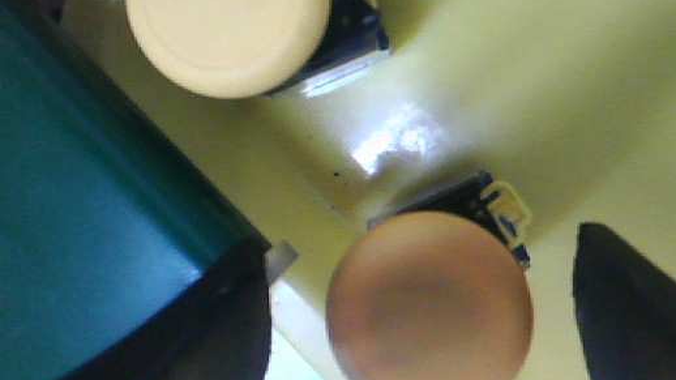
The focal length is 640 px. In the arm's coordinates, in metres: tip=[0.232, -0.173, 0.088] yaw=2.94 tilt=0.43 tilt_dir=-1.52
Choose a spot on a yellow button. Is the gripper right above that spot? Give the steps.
Yellow button: at (430, 314)
Where the gripper would land: (430, 281)
Offset right in the picture ≈ 0.001 m
Offset up in the picture ≈ -0.004 m
Picture right, in the arm's axes = (cos(yaw), sin(yaw)) = (cos(2.94), sin(2.94)) = (-0.980, 0.200)
Picture up, in the arm's axes = (-sin(yaw), cos(yaw)) = (-0.200, -0.980)
Move = offset right × picture right + offset up × picture up = 0.001 × (-0.980, 0.200) + (-0.004) × (-0.200, -0.980) = (0.000, 0.004) m
Target = tip + move = (0.232, -0.173) + (0.000, 0.004) = (0.232, -0.169) m
Length of the move = √(0.000² + 0.004²) = 0.004 m
Lined up (within 0.02 m)? 0.004 < 0.02, so yes
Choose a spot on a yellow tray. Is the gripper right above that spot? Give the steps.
Yellow tray: at (627, 3)
Where the gripper would land: (430, 281)
Offset right in the picture ≈ 0.051 m
Offset up in the picture ≈ 0.065 m
Picture right, in the arm's axes = (cos(yaw), sin(yaw)) = (cos(2.94), sin(2.94)) = (-0.980, 0.200)
Picture up, in the arm's axes = (-sin(yaw), cos(yaw)) = (-0.200, -0.980)
Move = offset right × picture right + offset up × picture up = 0.051 × (-0.980, 0.200) + 0.065 × (-0.200, -0.980) = (-0.063, -0.054) m
Target = tip + move = (0.232, -0.173) + (-0.063, -0.054) = (0.169, -0.227) m
Length of the move = √((-0.063)² + (-0.054)²) = 0.083 m
Lined up (within 0.02 m)? 0.083 ≥ 0.02, so no
